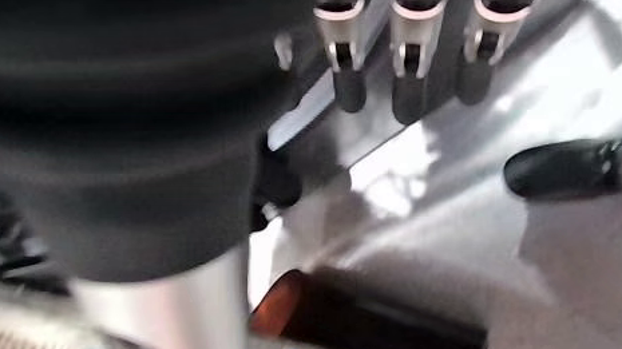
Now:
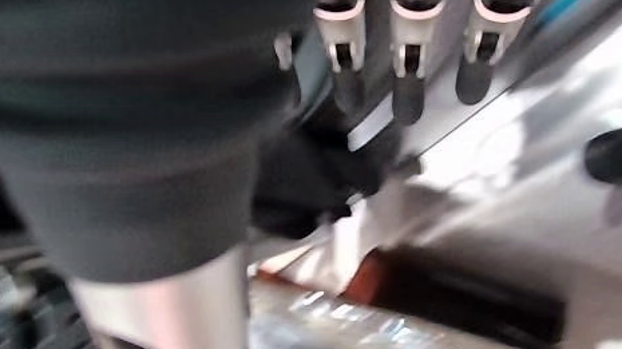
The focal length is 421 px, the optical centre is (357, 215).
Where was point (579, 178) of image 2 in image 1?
[505, 197]
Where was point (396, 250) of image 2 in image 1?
[316, 273]
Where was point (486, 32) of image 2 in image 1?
on the gripper
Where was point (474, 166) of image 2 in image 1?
[402, 181]
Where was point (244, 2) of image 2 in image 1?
on the gripper
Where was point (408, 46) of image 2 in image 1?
on the gripper
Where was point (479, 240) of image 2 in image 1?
[402, 260]
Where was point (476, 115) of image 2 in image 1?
[404, 128]
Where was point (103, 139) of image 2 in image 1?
on the gripper
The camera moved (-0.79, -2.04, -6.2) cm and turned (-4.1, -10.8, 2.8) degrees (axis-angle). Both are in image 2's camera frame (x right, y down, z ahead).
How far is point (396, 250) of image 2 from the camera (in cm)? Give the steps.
Same point in image 1: (316, 273)
Lens distortion: small
With the camera's turn undone = (316, 273) rotated by (4.1, 10.8, -2.8) degrees = (398, 242)
Disparity in y = 242 - 250 = -8 px, too small to triangulate
Depth ≈ 72.1 cm
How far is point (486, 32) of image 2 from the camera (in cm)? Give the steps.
Same point in image 1: it moves with the camera, so can't triangulate
Depth ≈ 13.0 cm
